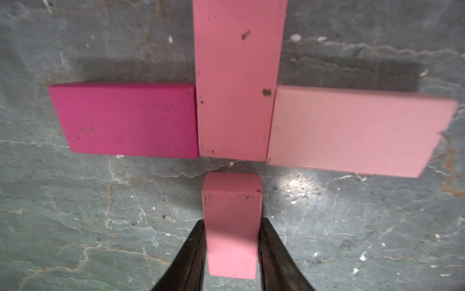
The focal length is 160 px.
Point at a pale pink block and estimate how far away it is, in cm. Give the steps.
Pixel: (231, 192)
Opposite edges: (205, 223), (259, 226)
Span in pixels = sqrt((259 - 205)^2 + (226 - 223)^2) = 54 px
True span ≈ 2.8 cm
Distance = focal length * true span / span in pixels = 160 * 2.8 / 54 = 8.3 cm
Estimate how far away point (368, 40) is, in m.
0.06
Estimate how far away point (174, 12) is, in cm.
6.4
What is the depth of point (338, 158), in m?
0.07
